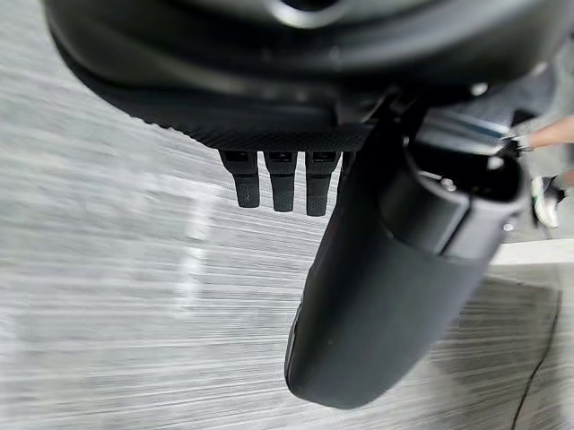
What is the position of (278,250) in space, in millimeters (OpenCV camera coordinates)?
(-52, 56, 671)

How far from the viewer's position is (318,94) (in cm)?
4.6

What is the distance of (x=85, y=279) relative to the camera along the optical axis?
0.477 meters

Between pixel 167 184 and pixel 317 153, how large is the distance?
535 mm

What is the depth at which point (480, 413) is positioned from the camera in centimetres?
98.0

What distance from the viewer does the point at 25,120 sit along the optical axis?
1.462 feet

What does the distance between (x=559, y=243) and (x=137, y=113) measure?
2.923 ft

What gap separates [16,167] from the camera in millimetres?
436

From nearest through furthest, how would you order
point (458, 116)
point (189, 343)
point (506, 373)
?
point (458, 116), point (189, 343), point (506, 373)

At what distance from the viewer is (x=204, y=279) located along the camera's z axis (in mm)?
576

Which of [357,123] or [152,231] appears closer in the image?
[357,123]

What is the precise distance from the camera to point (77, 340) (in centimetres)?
46.2

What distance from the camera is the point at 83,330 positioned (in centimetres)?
46.8

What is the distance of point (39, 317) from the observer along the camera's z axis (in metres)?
0.440

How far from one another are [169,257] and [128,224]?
0.317ft

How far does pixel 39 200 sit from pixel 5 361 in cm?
26.4

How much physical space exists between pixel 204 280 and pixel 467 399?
40.09 inches

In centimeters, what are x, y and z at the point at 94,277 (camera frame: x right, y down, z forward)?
(-36.8, 8.9, 48.3)

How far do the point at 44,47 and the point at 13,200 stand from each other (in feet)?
0.917

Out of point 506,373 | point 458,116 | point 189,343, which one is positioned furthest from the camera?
point 506,373

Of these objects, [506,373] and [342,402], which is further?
[506,373]

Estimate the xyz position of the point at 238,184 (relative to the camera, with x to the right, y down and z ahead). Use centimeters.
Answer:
(-3.4, -2.4, 14.9)

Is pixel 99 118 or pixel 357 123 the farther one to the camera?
pixel 99 118
